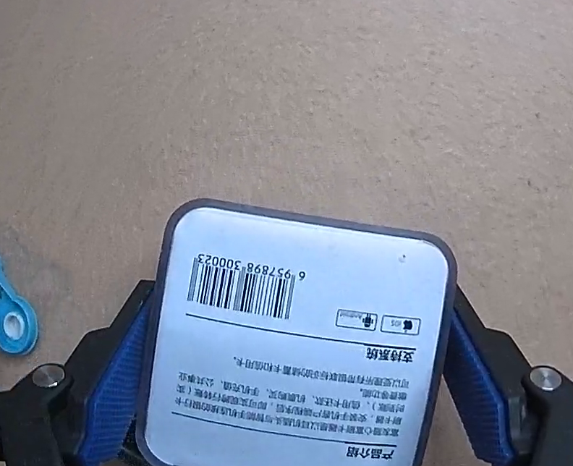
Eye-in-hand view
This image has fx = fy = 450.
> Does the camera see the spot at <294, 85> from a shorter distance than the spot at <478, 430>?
no
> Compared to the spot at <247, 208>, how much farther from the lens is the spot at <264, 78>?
0.043 metres
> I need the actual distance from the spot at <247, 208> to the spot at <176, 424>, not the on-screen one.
0.053 metres
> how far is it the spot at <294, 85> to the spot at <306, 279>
0.074 metres
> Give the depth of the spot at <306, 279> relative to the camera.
0.096 metres
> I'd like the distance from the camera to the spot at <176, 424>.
0.095 metres
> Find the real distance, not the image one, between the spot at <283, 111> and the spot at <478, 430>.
0.108 metres
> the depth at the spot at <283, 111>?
0.140 metres
